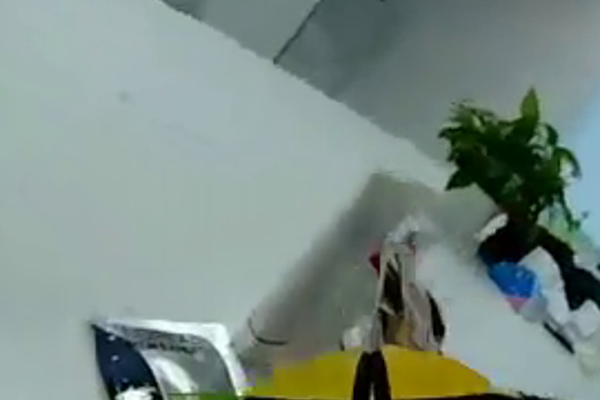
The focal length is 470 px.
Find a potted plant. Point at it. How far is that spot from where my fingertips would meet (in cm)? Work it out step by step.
Where the fingertips would meet: at (345, 331), depth ≈ 12.4 cm
Potted plant: at (518, 161), depth ≈ 105.7 cm
Ahead = object depth - fingertip depth = 105.7 - 12.4 = 93.3 cm
Right of the fingertips ≈ 38.6 cm
Down from the fingertips ≈ -2.5 cm
Total distance = √(ahead² + right² + down²) = √(93.3² + 38.6² + (-2.5)²) = 101.0 cm
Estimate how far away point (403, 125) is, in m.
2.939
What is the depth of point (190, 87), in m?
0.714
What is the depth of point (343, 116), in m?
1.345
